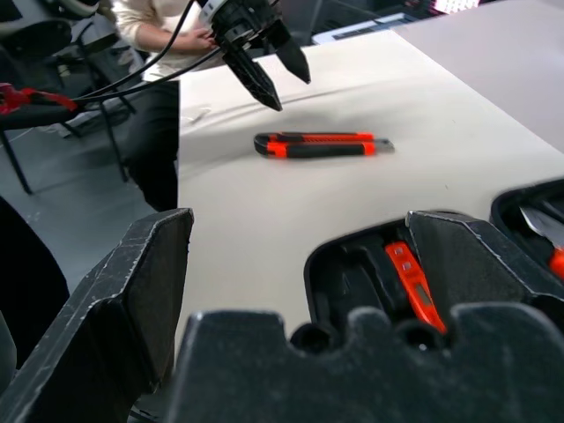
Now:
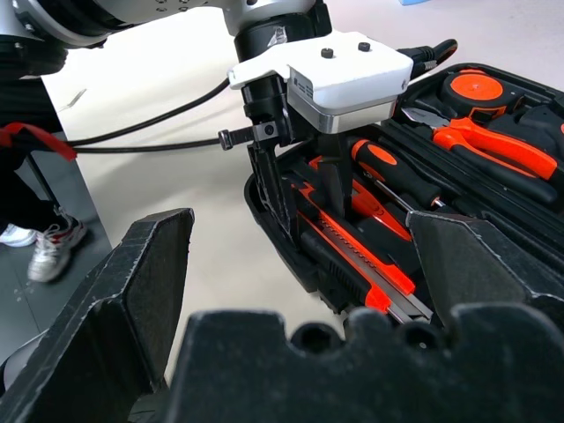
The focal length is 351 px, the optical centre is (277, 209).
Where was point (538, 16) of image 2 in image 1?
out of view
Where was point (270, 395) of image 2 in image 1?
on the gripper
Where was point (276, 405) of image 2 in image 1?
on the gripper
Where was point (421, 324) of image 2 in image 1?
on the gripper
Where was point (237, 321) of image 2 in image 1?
on the gripper
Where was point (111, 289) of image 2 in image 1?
on the gripper
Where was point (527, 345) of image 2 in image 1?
on the gripper
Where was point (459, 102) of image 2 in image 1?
out of view
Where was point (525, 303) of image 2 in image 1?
on the gripper
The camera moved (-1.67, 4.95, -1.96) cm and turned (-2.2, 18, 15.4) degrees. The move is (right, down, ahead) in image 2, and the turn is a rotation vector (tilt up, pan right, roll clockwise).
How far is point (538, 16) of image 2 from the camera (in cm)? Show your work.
In image 1: out of view, so can't triangulate
Depth ~ 44.2 cm
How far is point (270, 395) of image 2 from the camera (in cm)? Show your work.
In image 1: it moves with the camera, so can't triangulate
Depth ~ 4.2 cm
